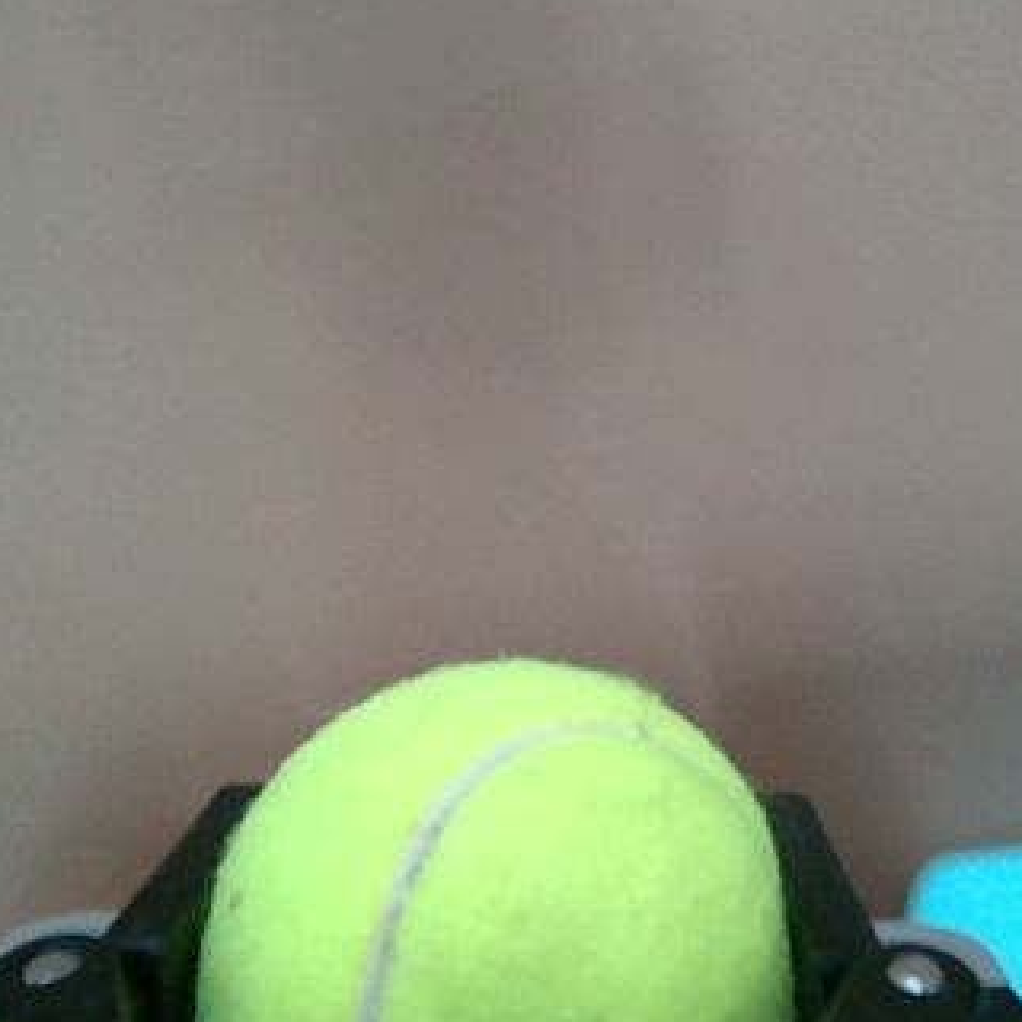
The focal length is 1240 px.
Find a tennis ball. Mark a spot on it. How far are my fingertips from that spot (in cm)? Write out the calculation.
Where the fingertips would meet: at (523, 847), depth ≈ 16.4 cm
Tennis ball: at (503, 937), depth ≈ 11.3 cm
Forward = object depth - fingertip depth = 11.3 - 16.4 = -5.1 cm
Right of the fingertips ≈ 0.1 cm
Down from the fingertips ≈ -1.0 cm
Total distance = √(forward² + right² + down²) = √((-5.1)² + 0.1² + (-1.0)²) = 5.2 cm
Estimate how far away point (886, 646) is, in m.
0.285
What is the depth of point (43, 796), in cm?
35.1
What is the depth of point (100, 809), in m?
0.347
